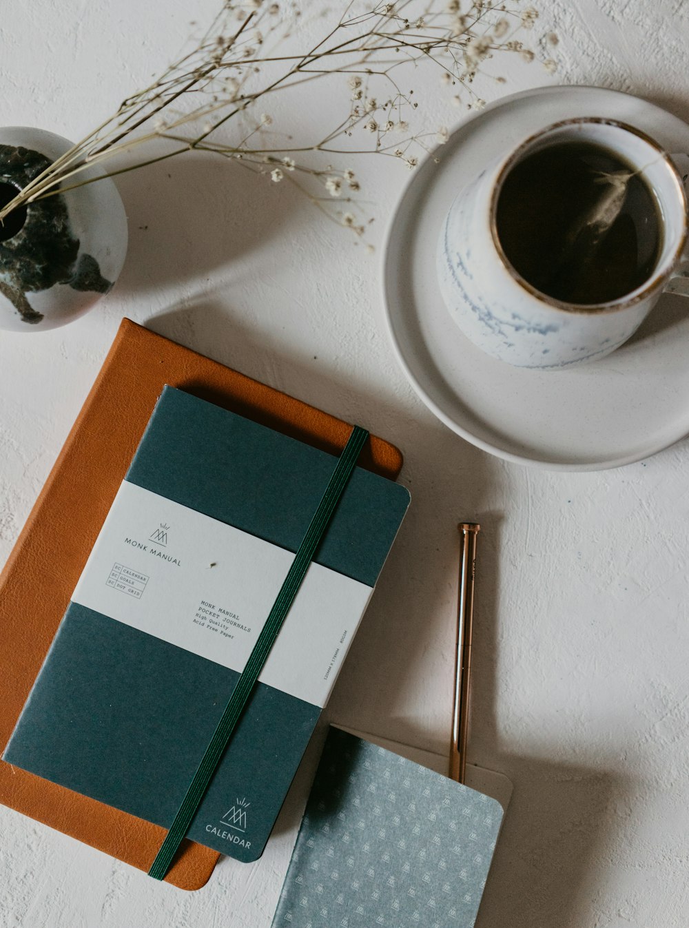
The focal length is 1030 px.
How far off is the rose gold pen from whoever took this picture? Report lengths in centimeters. Round it. Digits only. 40
how far away is the dark coffee surface at (579, 222) from the camera in this shot
Report lengths in centimeters. Round it. Digits only. 33
For this image, determine the depth of the surface at (36, 24). Report lengths in centimeters. Round it. Digits only. 40
Determine whether the surface at (588, 178) or the green elastic band at (260, 655) is closer to the camera. surface at (588, 178)
i need the depth for the surface at (170, 703)
Report lengths in centimeters. Round it. Digits only. 38
How far does the surface at (255, 727) lie from the point of view of this shot? Report lengths in centimeters. Round it. Digits only. 38
Could you work out the distance between the rose gold pen at (462, 650) and the green elastic band at (260, 655)? Report lengths in centimeters. Round it. Digits only. 8
